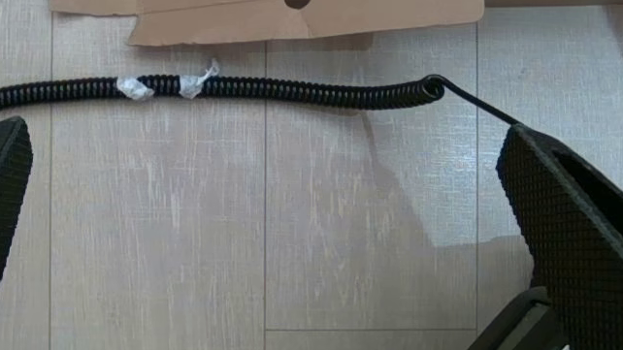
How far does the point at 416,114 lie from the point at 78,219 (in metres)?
0.350

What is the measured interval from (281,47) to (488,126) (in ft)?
0.723

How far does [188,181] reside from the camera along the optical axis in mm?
609

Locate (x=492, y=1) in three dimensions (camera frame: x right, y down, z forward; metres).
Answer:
(0.166, -0.164, 0.620)

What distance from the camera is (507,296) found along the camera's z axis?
2.147 feet

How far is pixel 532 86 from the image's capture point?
66.5 centimetres

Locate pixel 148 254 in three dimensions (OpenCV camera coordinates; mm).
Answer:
(-160, 78, 602)

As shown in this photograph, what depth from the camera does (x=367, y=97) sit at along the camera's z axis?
59.1 cm

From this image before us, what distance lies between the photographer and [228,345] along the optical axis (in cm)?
61.3

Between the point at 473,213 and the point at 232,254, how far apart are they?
0.242 meters

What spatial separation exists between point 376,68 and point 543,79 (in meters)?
0.169

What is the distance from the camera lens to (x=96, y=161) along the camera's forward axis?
0.595 meters

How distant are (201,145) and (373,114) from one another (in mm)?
173

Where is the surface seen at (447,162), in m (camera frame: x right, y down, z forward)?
(0.131, -0.013, 0.651)

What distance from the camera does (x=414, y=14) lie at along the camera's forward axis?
53.2 cm

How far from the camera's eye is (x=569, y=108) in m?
0.671

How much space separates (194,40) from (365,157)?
0.203 m

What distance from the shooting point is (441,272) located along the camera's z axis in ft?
2.128
